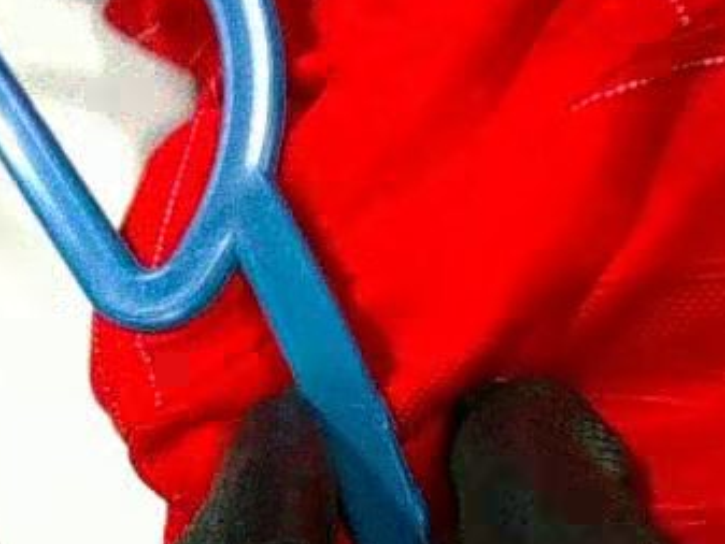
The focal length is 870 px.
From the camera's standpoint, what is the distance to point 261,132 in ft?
0.340

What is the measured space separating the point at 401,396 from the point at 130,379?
41 mm

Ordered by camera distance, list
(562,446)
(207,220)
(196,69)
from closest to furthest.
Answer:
(562,446) < (207,220) < (196,69)

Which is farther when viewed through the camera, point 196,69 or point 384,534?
point 196,69

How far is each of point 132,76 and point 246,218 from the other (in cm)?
8.0

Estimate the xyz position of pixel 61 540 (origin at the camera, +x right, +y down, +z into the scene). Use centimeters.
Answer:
(-4.5, 4.0, 12.4)

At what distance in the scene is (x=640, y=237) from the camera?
0.314 ft

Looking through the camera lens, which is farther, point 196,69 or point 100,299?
point 196,69

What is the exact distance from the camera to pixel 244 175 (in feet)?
0.336

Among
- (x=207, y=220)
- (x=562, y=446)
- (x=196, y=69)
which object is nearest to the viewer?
(x=562, y=446)

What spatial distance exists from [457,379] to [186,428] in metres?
0.037

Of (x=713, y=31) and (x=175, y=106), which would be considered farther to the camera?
(x=175, y=106)

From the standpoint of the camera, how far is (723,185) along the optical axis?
9.5 centimetres

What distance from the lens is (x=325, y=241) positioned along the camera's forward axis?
102 millimetres

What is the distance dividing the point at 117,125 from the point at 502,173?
8.9 cm

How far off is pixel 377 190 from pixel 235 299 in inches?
0.86

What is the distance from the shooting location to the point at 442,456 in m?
0.093

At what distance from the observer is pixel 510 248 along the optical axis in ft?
0.311

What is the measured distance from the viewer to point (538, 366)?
0.317ft

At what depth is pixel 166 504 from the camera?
11.2 centimetres

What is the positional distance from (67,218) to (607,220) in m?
0.068

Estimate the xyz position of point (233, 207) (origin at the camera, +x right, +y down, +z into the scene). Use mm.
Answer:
(-15, -7, 101)

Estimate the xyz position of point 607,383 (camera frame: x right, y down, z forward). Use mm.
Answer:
(27, 12, 97)
